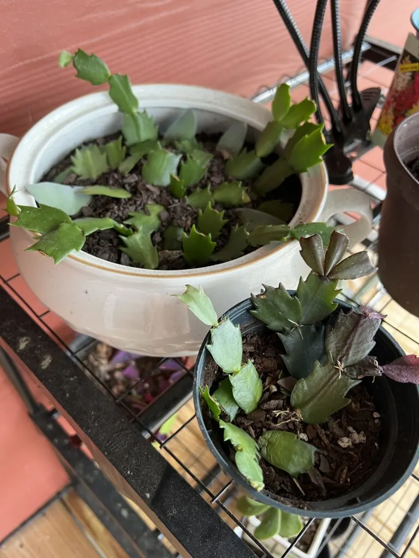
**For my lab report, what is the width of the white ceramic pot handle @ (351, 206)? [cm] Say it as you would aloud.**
Four centimetres

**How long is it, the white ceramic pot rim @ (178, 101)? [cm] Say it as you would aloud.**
Twenty-one centimetres

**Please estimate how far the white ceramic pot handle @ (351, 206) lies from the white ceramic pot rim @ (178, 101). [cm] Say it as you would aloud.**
Fifteen centimetres

